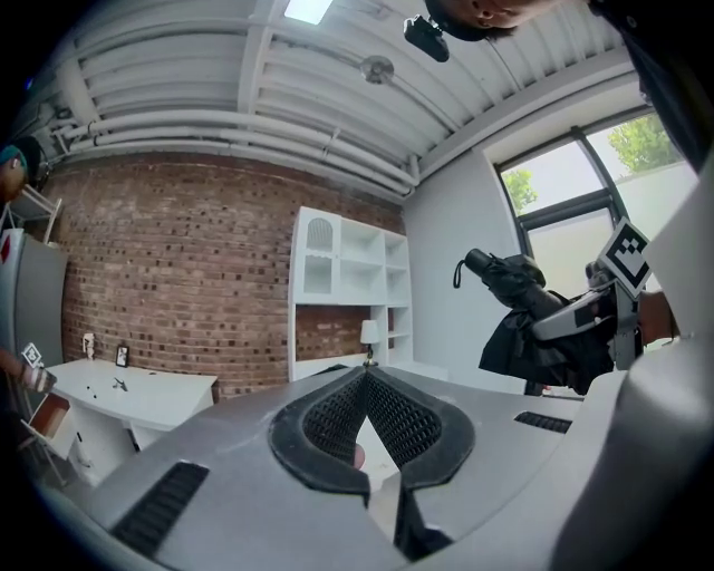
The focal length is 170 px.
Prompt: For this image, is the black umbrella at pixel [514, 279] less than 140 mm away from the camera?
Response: no

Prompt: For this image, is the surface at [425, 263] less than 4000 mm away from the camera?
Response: yes

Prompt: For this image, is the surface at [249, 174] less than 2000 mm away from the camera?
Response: yes

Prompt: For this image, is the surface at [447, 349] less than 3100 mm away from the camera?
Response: yes

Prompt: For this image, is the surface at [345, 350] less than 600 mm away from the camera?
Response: no

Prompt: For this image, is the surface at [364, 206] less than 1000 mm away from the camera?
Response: no

